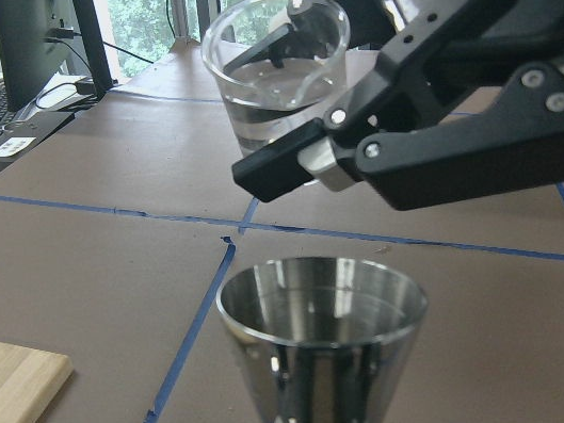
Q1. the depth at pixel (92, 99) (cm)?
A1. The depth is 114.7 centimetres.

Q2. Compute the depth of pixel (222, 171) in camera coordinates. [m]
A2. Close to 0.732 metres.

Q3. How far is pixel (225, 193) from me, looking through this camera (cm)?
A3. Its depth is about 67.9 centimetres.

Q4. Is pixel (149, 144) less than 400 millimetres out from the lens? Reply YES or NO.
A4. NO.

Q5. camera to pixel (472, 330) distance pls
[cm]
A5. 46.1 centimetres from the camera.

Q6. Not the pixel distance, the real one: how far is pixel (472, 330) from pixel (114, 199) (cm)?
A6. My estimate is 47.3 centimetres.

